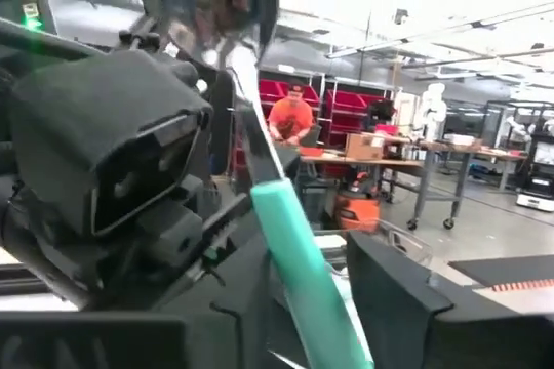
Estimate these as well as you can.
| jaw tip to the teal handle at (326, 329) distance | 2.7 centimetres. |
